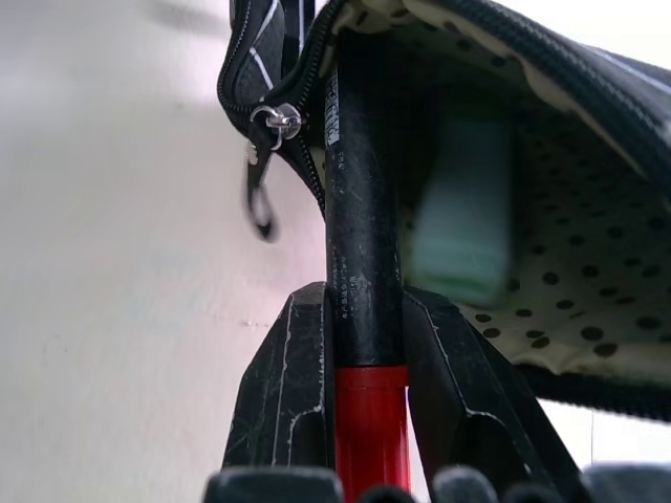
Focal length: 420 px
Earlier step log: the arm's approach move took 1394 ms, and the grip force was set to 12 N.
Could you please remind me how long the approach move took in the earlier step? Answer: The approach move took 1394 ms.
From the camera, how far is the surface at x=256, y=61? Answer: around 0.122 meters
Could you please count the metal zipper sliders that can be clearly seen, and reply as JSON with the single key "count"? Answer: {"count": 1}
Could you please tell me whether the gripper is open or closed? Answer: Closed around an object
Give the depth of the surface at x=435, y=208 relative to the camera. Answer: around 0.120 meters
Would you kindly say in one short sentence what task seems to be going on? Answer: The gripper seems to be moving a pen-like object into or out of a zippered pouch.
